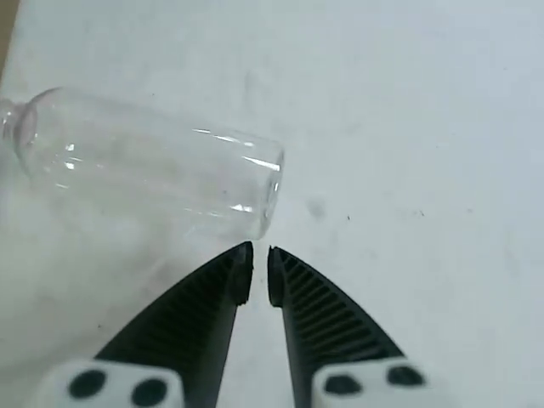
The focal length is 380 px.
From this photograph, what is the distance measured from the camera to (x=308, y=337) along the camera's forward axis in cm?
9.4

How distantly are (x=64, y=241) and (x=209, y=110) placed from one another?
96 millimetres

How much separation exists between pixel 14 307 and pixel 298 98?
0.565 ft

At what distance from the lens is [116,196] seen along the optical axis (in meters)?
0.179

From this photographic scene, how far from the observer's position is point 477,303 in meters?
0.204

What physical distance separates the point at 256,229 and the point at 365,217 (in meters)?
0.060

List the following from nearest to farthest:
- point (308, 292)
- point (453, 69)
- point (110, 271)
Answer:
point (308, 292)
point (110, 271)
point (453, 69)

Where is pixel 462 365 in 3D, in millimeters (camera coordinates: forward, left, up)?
(187, -89, -79)

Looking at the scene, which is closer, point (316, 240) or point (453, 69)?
point (316, 240)

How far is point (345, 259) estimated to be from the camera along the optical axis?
0.628ft

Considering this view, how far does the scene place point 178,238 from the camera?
0.585 feet

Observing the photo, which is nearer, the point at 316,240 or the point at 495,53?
the point at 316,240

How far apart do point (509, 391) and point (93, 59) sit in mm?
272

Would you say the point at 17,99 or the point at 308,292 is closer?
the point at 308,292

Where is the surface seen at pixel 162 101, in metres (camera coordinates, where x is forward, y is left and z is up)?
(0.204, 0.062, 0.054)

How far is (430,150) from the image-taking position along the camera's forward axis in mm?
236

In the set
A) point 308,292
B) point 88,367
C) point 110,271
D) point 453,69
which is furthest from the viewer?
point 453,69

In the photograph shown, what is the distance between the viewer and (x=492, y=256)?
0.712ft

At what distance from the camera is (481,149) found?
0.825 feet

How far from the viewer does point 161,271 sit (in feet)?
0.549

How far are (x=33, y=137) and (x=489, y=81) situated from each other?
294mm

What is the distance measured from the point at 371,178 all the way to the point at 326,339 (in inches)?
5.44

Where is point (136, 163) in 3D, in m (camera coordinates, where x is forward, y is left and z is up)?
(0.187, 0.070, 0.020)
